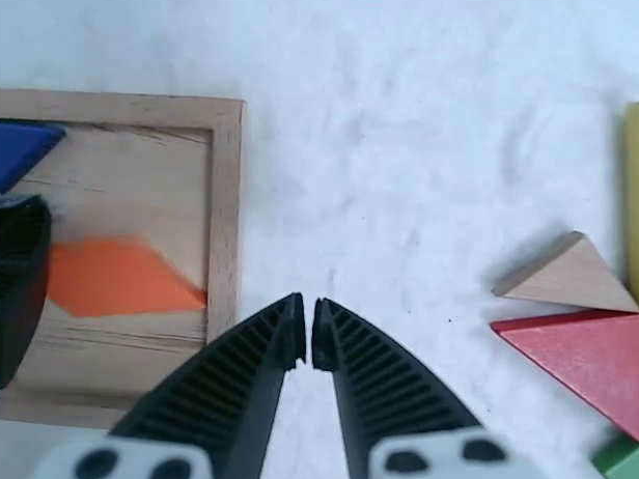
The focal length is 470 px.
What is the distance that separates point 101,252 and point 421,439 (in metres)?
0.131

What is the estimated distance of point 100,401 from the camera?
17.8 cm

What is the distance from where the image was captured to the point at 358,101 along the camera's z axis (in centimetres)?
15.3

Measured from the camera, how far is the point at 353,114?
0.506ft

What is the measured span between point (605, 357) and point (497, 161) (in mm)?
74

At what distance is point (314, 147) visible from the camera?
0.515 ft

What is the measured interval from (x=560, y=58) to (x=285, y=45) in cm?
8.6

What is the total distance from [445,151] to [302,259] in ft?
0.197

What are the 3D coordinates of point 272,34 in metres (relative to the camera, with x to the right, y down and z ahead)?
(-0.015, -0.066, 0.150)

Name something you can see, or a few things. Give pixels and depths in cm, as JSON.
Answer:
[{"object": "plain wooden triangle", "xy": [572, 278], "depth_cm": 15.2}, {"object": "red triangle", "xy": [598, 356], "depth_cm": 15.9}]

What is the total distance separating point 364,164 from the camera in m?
0.157

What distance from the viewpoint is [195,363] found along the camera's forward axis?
0.100 m

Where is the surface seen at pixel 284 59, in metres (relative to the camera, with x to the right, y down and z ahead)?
(-0.011, -0.058, 0.152)

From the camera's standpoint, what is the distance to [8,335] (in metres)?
0.123

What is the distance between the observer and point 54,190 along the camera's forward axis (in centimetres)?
16.2
